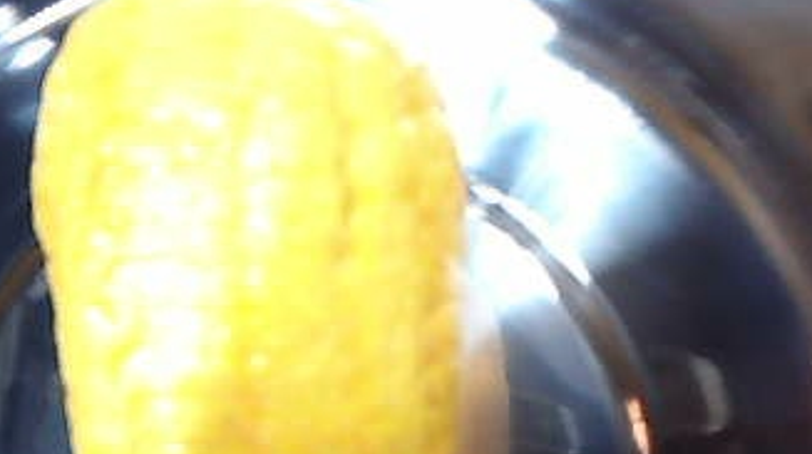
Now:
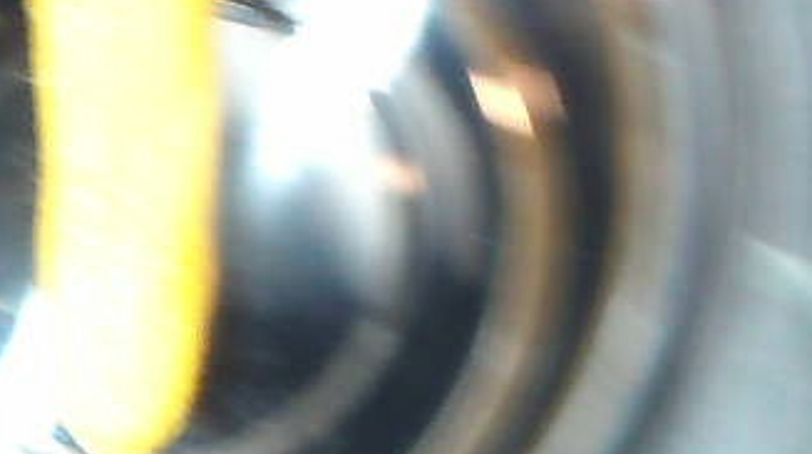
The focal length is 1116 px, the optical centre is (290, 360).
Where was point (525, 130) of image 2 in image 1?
out of view
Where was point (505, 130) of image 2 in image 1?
out of view
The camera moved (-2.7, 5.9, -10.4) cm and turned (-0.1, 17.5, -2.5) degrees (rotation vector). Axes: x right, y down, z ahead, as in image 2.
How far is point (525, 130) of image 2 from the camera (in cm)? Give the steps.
Match in image 1: out of view, so can't triangulate
Estimated depth ≈ 26.7 cm
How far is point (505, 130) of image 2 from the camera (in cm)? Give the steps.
Match in image 1: out of view, so can't triangulate
Estimated depth ≈ 27.0 cm
